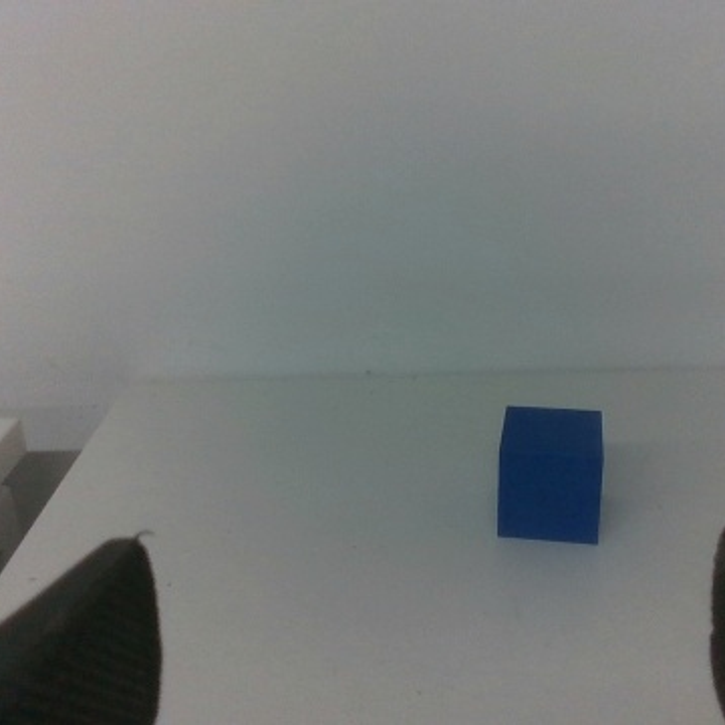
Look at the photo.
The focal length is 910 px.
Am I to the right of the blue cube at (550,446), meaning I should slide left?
no

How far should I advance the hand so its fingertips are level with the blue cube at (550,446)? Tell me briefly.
Roughly 30.3 centimeters.

